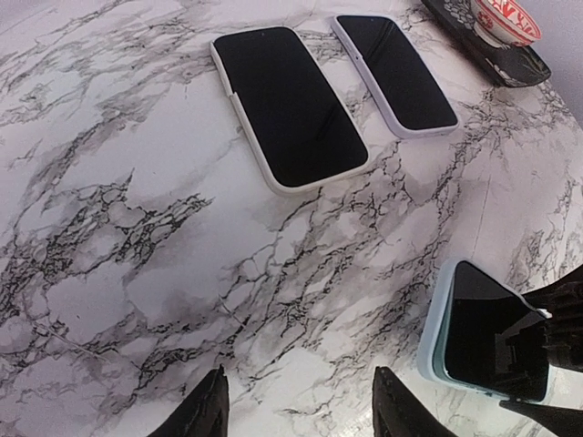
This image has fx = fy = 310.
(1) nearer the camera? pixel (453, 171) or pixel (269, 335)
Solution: Pixel (269, 335)
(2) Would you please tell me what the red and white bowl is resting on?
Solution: A dark tray
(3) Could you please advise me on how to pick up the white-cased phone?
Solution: Grip it gently by its side edges and avoid pressing on the screen.
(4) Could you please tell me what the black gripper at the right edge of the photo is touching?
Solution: A phone in a pale blue case
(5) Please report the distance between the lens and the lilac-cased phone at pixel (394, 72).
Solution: About 239 mm
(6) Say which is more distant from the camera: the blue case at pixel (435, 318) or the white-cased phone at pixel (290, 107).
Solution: The white-cased phone
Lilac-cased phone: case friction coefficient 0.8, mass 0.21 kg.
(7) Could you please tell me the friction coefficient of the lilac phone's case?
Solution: 0.8
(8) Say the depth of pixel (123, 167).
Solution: About 179 mm
